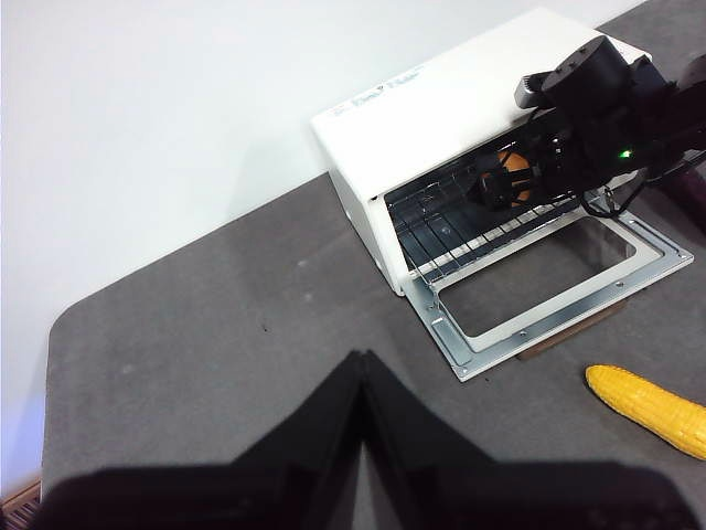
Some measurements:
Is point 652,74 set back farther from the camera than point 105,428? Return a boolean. false
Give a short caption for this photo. Robot arm reaching into a toy-like oven
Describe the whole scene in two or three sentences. A white oven-like box with its door folded down sits on a dark grey surface, and a black robot arm reaches into it near an orange-brown object on a wire rack. A yellow corn cob lies on the surface at the right. Dark gripper fingers show at the bottom edge, and a pale wall is behind.
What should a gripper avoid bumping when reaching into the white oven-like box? The wire rack and open door
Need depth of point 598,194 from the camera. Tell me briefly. Point 598,194 sits about 64 cm away.
